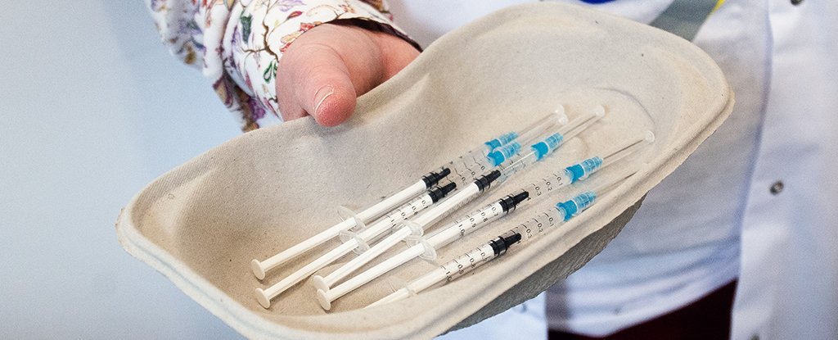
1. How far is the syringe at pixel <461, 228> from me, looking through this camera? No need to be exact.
50 cm
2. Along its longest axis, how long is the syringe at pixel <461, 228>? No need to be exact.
17 cm
